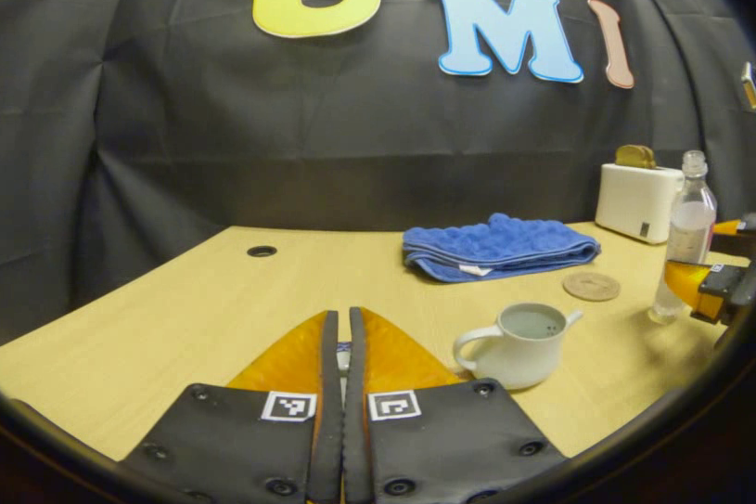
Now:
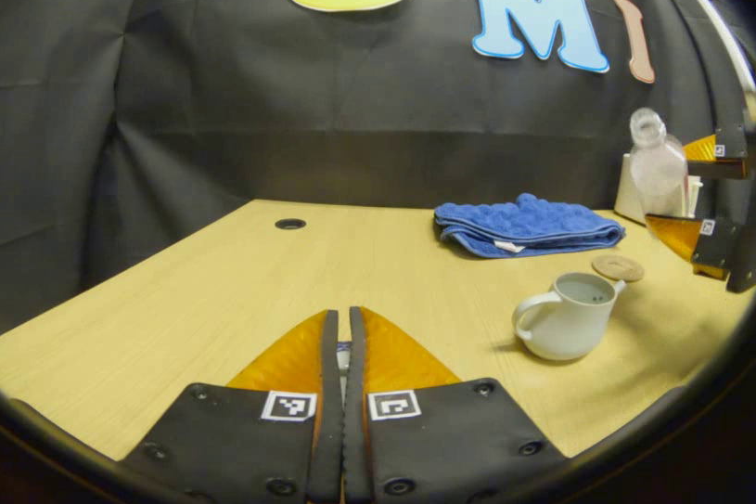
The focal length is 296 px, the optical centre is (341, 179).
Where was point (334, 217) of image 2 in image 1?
[303, 244]
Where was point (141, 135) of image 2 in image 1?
[121, 164]
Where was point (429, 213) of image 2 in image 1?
[399, 237]
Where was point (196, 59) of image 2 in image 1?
[169, 89]
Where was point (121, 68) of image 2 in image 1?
[101, 96]
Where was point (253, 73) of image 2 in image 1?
[223, 102]
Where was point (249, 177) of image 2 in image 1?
[224, 205]
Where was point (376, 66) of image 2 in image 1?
[341, 91]
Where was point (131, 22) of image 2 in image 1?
[108, 49]
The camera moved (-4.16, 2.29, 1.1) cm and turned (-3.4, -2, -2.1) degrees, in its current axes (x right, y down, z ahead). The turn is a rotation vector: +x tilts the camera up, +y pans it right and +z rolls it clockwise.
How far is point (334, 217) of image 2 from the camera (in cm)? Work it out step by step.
Same point in image 1: (303, 244)
Lens distortion: too large to triangulate
Depth ≈ 58.6 cm
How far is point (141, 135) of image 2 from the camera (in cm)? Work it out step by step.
Same point in image 1: (121, 164)
Lens distortion: too large to triangulate
Depth ≈ 64.0 cm
